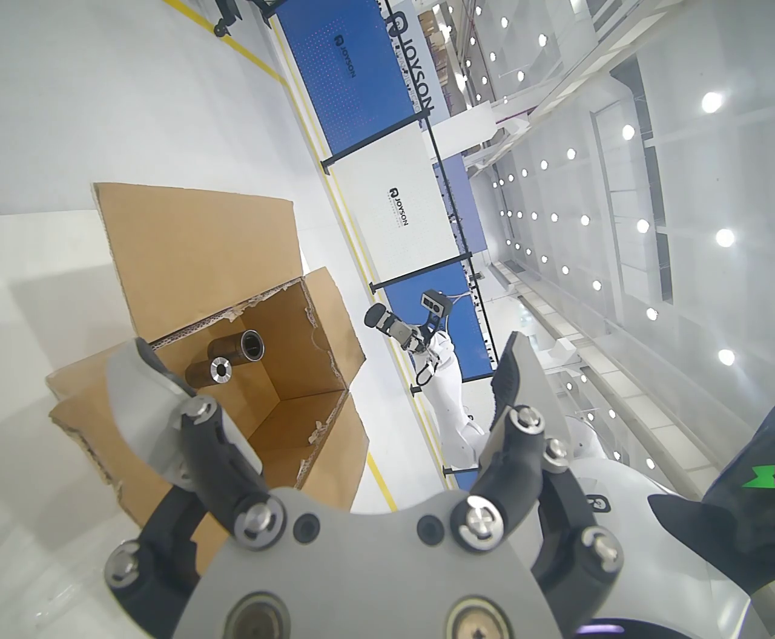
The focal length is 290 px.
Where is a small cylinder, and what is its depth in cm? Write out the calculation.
Location: (243, 347)
Edge pixels: (231, 335), (240, 364)
Size in the image = √((240 - 231)² + (364 - 335)²) = 30 px
Real size ≈ 4.7 cm
Depth = focal length × real size / size in the image = 290 × 4.7 / 30 = 45.4 cm
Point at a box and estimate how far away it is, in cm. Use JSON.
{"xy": [206, 265], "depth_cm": 27.7}
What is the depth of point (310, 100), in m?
2.781
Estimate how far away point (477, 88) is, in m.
5.894
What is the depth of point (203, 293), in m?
0.278
